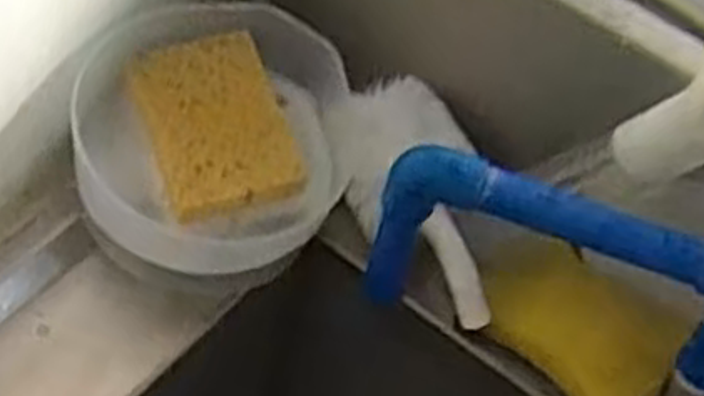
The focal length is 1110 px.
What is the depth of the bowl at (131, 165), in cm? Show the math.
Edges: (209, 2), (209, 295)
True size ≈ 15.4 cm
Size in pixels = 295 - 2 = 293 px
Distance = focal length × true size / size in pixels = 1110 × 15.4 / 293 = 58.3 cm
